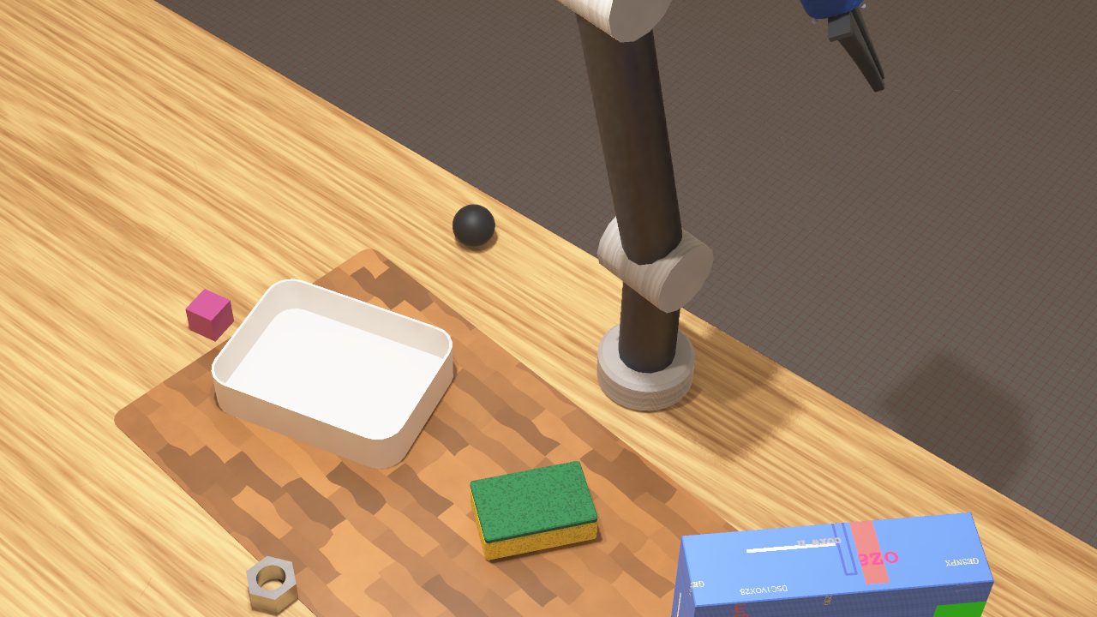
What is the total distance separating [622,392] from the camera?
1.539m

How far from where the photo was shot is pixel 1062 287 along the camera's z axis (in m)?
2.644

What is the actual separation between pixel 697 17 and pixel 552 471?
69.97 inches

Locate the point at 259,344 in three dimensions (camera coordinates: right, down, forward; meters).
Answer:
(-0.273, 0.034, 1.595)

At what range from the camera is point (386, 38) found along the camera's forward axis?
3031 millimetres

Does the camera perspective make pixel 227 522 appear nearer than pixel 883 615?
No

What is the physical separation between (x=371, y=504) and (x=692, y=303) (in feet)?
3.957

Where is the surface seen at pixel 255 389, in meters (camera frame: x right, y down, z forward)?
(-0.270, 0.075, 1.558)

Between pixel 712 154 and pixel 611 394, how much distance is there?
1.347m

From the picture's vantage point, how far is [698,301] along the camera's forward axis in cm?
261.2

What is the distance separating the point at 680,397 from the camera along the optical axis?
1555 millimetres

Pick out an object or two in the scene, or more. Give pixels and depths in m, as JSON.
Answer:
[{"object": "nut", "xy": [266, 573], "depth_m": 1.415}, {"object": "sponge", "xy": [533, 510], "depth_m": 1.436}]

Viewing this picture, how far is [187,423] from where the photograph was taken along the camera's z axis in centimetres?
153.4

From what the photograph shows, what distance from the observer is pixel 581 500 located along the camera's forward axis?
144.4 cm

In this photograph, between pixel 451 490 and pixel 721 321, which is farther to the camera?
pixel 721 321

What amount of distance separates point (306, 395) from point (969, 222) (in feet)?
4.946

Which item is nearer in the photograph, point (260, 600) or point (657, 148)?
point (657, 148)

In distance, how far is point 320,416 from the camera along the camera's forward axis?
1537mm
